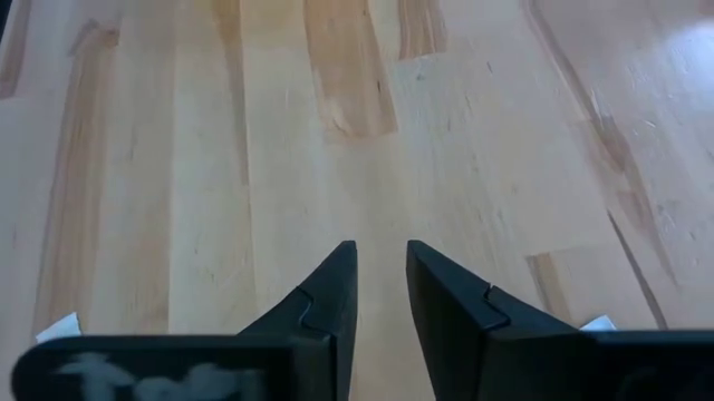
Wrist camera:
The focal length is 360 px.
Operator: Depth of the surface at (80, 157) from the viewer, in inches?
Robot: 8.8 inches.
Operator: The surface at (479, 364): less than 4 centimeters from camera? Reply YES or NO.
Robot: NO.
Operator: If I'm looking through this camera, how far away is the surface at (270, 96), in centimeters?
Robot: 22.2 centimeters.
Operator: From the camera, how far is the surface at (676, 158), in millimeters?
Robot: 177 millimeters.
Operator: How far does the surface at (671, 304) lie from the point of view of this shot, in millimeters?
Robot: 155 millimeters.
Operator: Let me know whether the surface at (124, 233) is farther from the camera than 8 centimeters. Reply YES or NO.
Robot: YES.
